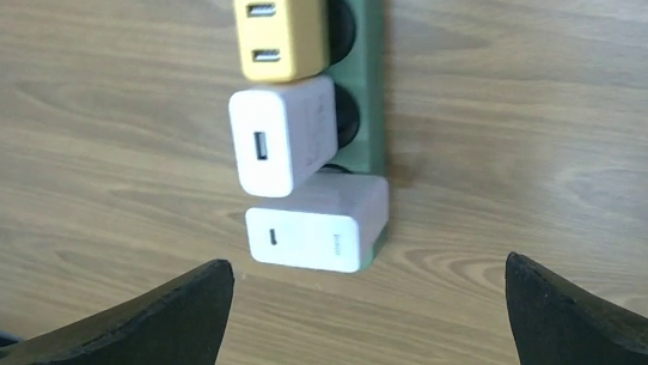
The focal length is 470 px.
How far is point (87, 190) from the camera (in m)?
0.354
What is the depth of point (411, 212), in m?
0.293
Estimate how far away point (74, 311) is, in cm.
41.3
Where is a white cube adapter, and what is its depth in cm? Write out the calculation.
Position in the image: (283, 123)
Endpoints: (279, 86), (295, 188)
Size in the image = sqrt((295 - 279)^2 + (188 - 86)^2) = 103 px
True size ≈ 4.4 cm
Distance from the camera = focal length * true size / size in the image = 470 * 4.4 / 103 = 20.1 cm
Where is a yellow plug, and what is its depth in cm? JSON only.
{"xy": [281, 19], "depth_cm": 19.1}
